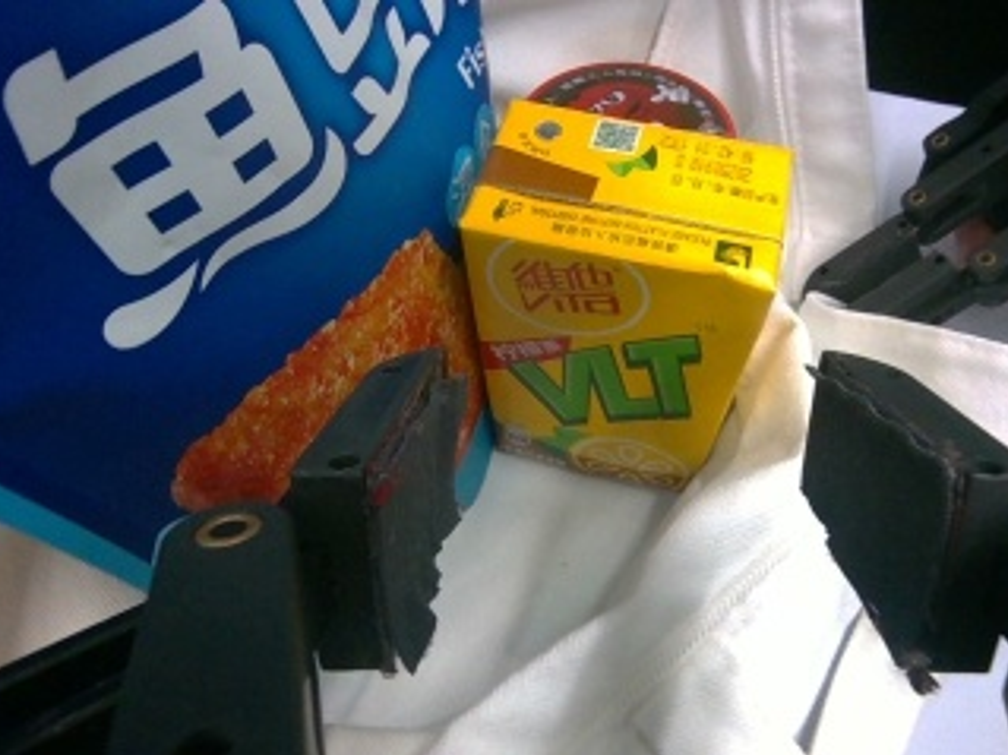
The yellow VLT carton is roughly 2.4 in across.
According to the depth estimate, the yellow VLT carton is 5.3 in from the camera.
